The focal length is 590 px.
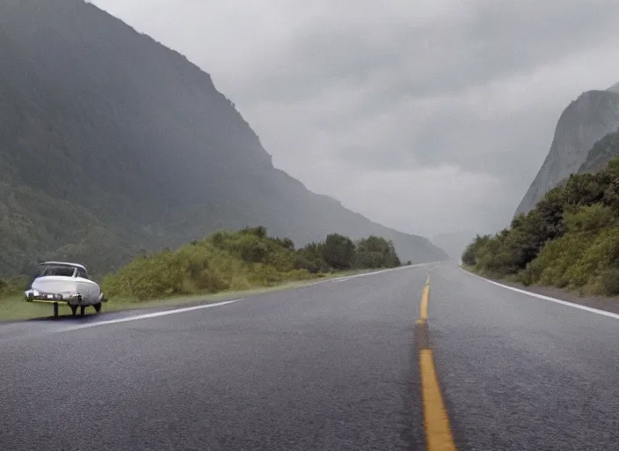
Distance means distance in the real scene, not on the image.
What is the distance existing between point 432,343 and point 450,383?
2.22 m

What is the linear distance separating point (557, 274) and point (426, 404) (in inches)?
700

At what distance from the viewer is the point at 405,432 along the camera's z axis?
3098 millimetres

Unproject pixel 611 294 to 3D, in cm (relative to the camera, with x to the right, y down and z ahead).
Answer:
(689, 157, 1350)

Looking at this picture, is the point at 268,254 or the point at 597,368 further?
the point at 268,254

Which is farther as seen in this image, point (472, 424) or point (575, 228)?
point (575, 228)

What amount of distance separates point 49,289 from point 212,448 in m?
9.21

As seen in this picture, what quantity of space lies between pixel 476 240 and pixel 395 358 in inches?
2861

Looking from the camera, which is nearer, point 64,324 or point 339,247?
point 64,324

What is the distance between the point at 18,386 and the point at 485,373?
3581 mm

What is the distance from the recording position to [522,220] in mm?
32781

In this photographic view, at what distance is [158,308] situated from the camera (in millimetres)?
12695

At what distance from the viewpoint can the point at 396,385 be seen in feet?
14.1

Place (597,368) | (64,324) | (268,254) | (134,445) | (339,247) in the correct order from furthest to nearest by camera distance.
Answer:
(339,247), (268,254), (64,324), (597,368), (134,445)

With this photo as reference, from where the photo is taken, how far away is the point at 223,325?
8633 millimetres

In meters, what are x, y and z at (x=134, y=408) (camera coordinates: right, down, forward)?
(-1.08, 1.13, 3.65)

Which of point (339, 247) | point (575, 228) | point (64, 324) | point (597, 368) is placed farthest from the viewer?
point (339, 247)

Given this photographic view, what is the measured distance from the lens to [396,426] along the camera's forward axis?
3.20 metres

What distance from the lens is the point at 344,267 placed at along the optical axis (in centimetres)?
7069

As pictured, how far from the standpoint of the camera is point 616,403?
3.71 metres

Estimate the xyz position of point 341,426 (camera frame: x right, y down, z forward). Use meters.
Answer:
(0.17, 1.09, 3.22)

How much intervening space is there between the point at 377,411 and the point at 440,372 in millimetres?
1459

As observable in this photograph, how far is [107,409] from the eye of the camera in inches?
143
